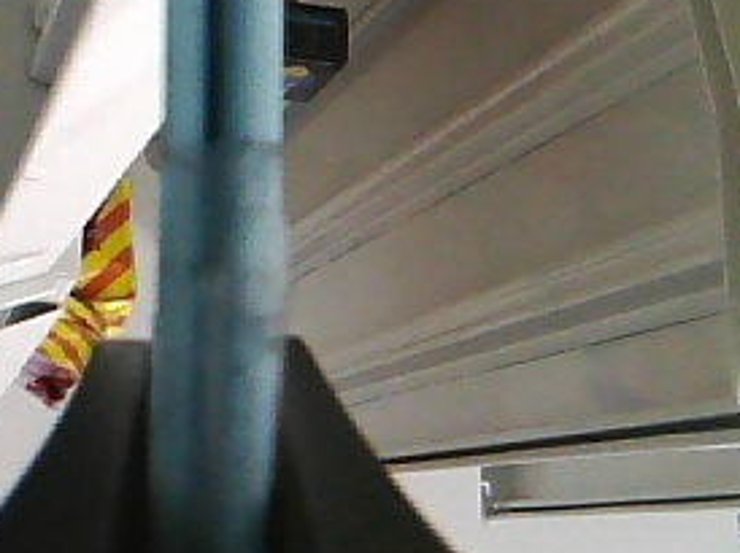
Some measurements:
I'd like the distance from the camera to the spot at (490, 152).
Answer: 79.1 cm
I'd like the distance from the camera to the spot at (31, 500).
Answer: 9.0 cm
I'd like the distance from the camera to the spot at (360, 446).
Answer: 10.1 cm
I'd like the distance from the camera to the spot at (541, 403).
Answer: 73.3 cm
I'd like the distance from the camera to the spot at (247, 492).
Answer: 9.3 cm
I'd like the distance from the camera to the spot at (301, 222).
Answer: 115.2 cm
